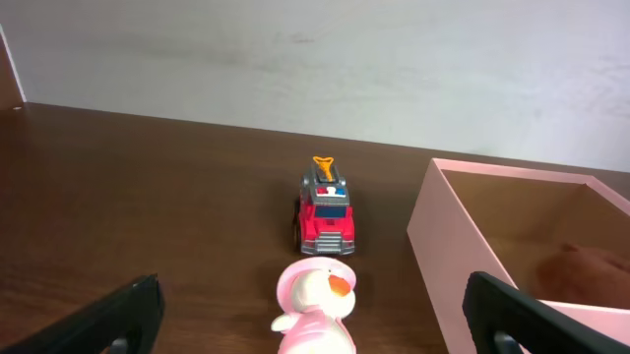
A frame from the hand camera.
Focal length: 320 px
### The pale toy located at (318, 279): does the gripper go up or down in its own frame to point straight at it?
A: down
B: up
A

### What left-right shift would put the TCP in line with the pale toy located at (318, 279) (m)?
right by 0.003 metres

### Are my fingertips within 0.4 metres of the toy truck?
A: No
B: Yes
B

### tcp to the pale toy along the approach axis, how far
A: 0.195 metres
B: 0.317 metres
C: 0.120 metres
C

